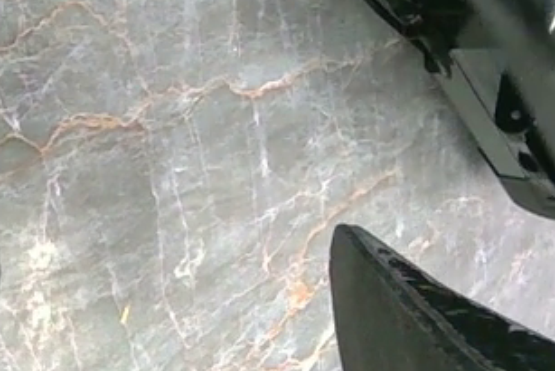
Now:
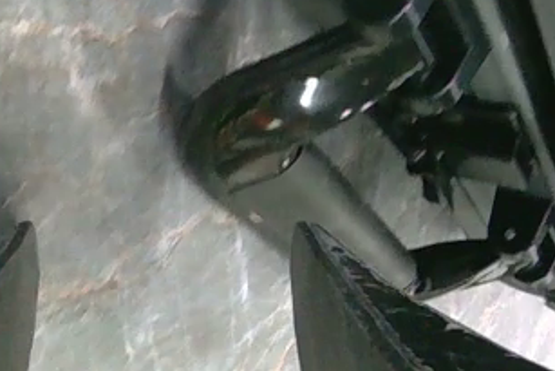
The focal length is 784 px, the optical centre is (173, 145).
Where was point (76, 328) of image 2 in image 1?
[105, 159]
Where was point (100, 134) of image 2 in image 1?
out of view
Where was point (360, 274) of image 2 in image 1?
on the gripper
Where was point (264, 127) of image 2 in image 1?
moved
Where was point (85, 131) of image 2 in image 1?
out of view
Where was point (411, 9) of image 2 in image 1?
out of view
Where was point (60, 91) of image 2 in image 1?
out of view
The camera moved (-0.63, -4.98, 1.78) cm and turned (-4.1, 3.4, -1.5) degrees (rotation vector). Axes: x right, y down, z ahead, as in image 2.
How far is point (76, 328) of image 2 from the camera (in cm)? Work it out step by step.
In image 1: (105, 159)
Lens distortion: small
With the camera's turn undone = (105, 159) rotated by (4.1, -3.4, 1.5) degrees = (58, 100)
Shift in y = 100 − 328 = -228 px
Pixels from centre = 100 − 145 = -45 px
Depth = (focal length × move down − pixels from centre × move ahead) ÷ shift = (784 × (-4.98) − (-45) × 1.78) ÷ (-228) = (-3904.32 − (-80.1)) ÷ (-228) = -3824.22 ÷ (-228) = 16.8 cm
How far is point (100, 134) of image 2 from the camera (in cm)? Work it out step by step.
In image 1: out of view, so can't triangulate
Depth by eye ≈ 16.3 cm
